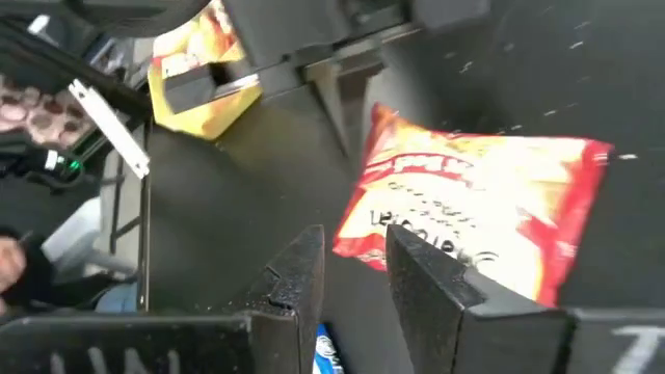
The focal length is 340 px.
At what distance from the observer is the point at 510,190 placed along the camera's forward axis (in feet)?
0.61

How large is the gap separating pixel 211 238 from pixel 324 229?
143mm

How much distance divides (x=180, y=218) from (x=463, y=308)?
39.3cm

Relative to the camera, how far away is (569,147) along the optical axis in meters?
0.19

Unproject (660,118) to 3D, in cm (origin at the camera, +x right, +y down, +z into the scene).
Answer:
(18.1, -3.6, 18.3)

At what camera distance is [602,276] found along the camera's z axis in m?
0.17

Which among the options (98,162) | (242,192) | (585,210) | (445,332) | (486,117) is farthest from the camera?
(98,162)

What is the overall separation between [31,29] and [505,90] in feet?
1.73

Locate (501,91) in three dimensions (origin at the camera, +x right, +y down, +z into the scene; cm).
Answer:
(12.1, -6.6, 23.6)

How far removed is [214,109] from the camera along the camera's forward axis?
0.37m

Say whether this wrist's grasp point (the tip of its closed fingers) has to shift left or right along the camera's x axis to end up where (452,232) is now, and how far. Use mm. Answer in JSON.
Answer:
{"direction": "right", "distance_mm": 57}

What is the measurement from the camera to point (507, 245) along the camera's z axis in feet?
0.58

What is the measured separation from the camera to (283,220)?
0.31 metres

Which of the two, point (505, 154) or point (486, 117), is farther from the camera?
point (486, 117)

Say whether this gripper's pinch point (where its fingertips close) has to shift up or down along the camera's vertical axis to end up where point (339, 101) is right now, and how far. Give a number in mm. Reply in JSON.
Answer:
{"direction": "up", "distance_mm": 68}

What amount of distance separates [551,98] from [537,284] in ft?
0.40

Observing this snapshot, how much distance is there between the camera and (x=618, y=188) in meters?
0.18

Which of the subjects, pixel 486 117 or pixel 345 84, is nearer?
pixel 345 84

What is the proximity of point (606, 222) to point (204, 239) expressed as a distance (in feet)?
1.11

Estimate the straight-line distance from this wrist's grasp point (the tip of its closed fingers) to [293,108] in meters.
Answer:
0.11

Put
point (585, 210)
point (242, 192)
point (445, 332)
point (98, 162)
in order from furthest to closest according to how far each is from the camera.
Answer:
1. point (98, 162)
2. point (242, 192)
3. point (585, 210)
4. point (445, 332)

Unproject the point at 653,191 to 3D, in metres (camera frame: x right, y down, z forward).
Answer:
(0.169, 0.003, 0.175)

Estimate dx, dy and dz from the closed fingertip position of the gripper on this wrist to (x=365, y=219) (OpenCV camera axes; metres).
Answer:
(0.011, 0.002, 0.097)

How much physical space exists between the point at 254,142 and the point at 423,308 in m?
0.32

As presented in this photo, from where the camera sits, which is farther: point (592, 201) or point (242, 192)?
point (242, 192)

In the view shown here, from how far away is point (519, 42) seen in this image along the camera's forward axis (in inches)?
9.47

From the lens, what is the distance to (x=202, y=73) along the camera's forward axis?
0.19 m
